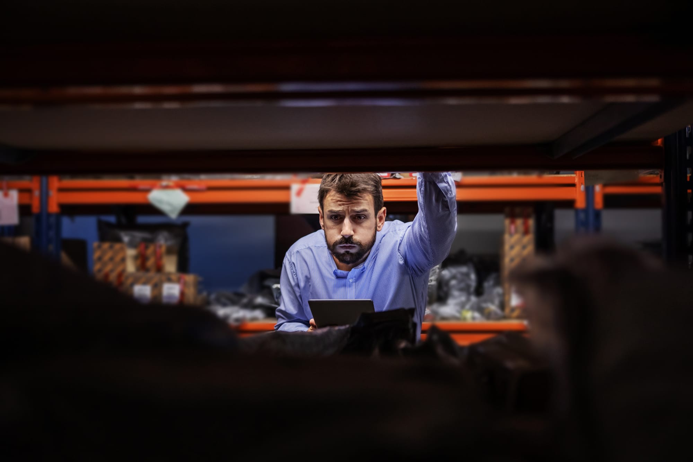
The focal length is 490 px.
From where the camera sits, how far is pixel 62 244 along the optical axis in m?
3.22

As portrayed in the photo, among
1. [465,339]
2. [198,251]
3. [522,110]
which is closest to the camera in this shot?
[522,110]

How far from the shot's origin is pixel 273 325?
2543 mm

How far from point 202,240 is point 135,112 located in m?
3.04

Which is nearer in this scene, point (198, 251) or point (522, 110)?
point (522, 110)

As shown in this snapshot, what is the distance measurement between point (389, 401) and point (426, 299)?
1.74 m

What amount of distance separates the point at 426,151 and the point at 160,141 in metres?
0.53

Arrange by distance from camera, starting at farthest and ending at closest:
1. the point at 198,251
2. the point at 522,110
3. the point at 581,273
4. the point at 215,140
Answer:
1. the point at 198,251
2. the point at 215,140
3. the point at 522,110
4. the point at 581,273

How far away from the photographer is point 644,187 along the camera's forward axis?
288 cm

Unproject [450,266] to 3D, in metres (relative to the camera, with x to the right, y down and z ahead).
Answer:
(0.69, 0.24, 3.25)

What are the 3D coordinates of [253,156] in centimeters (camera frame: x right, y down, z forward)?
(-20, -16, 103)

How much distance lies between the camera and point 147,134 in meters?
0.89

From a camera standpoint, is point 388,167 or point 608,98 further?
point 388,167

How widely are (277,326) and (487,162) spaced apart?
117cm

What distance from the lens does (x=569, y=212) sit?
3.72 metres

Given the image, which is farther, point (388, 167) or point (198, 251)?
point (198, 251)

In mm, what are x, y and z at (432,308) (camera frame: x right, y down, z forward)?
(547, 493, 3127)

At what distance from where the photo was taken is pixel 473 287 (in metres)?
3.18

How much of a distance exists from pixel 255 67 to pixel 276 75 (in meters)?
0.02

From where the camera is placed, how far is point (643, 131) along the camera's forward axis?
3.02ft

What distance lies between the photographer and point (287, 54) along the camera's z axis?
0.52 m

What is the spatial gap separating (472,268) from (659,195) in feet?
4.23

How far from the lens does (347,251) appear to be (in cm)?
202
